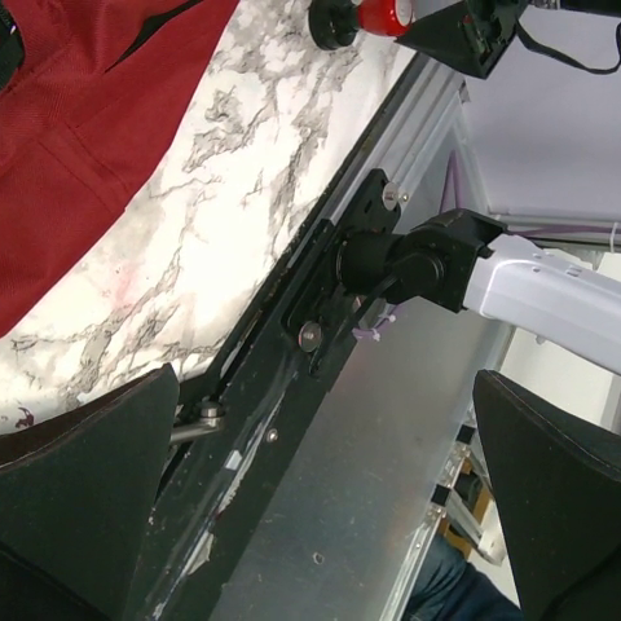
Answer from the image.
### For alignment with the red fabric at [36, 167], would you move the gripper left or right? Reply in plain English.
Relative to the gripper, the red fabric is on the left.

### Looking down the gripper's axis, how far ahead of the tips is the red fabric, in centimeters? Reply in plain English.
Along where the gripper points, the separation between its tips and the red fabric is 13.4 cm.

